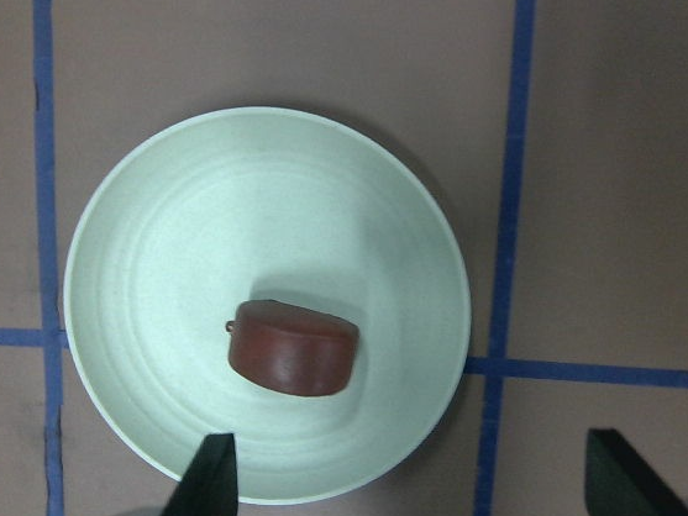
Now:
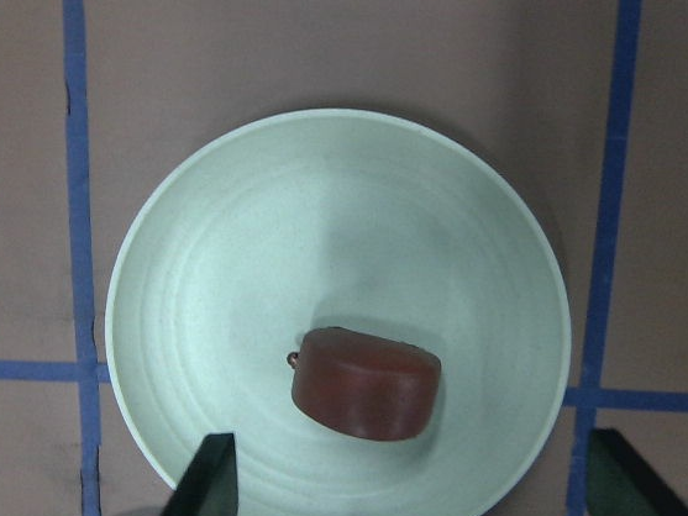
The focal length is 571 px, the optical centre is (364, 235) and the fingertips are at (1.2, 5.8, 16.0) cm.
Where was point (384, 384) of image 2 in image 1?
[310, 349]
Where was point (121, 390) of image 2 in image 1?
[79, 355]
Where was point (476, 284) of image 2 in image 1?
[393, 263]
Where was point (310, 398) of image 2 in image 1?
[245, 360]
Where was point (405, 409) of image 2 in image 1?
[328, 369]
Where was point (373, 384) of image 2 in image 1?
[300, 348]
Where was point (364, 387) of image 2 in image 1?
[293, 351]
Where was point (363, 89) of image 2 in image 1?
[293, 91]
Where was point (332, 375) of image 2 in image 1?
[265, 342]
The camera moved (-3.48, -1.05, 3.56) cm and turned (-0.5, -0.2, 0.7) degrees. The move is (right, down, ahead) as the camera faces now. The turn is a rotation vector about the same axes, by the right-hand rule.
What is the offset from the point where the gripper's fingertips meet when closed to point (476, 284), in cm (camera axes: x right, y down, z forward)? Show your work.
In image 1: (393, 263)
Lens distortion: small
Without the rotation = (393, 263) rotated by (0.5, 0.2, -0.7) degrees = (395, 258)
Disparity in x = 395 − 476 = -81 px
Pixels from centre = 395 − 364 = 31 px
Depth = (focal length × move right − pixels from centre × move ahead) ÷ disparity = (571 × (-3.48) − 31 × 3.56) ÷ (-81) = (-1987.08 − 110.36) ÷ (-81) = -2097.44 ÷ (-81) = 25.9 cm
Right of the camera = (x − centre x) × depth ÷ focal length = (476 − 364) × 25.9 ÷ 571 = 5.1 cm
Down from the camera = (y − centre y) × depth ÷ focal length = (284 − 235) × 25.9 ÷ 571 = 2.2 cm
From the fingertips = (right, down, depth) − fingertips = (5.1, 2.2, 25.9) − (1.2, 5.8, 16.0) = (3.9, -3.6, 9.9) cm
Would closing now pinch that exact spot? no
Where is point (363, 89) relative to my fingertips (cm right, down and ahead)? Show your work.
In image 1: (293, 91)
Lens distortion: small
Without the rotation = (293, 91) rotated by (0.5, 0.2, -0.7) degrees = (293, 87)
Disparity in x = 293 − 363 = -70 px
Pixels from centre = 293 − 364 = -71 px
Depth = (focal length × move right − pixels from centre × move ahead) ÷ disparity = (571 × (-3.48) − (-71) × 3.56) ÷ (-70) = (-1987.08 − (-252.76)) ÷ (-70) = -1734.32 ÷ (-70) = 24.8 cm
Right of the camera = (x − centre x) × depth ÷ focal length = (363 − 364) × 24.8 ÷ 571 = 0.0 cm
Down from the camera = (y − centre y) × depth ÷ focal length = (89 − 235) × 24.8 ÷ 571 = -6.3 cm
From the fingertips = (right, down, depth) − fingertips = (0.0, -6.3, 24.8) − (1.2, 5.8, 16.0) = (-1.2, -12.1, 8.8) cm
Would closing now pinch that exact spot? no
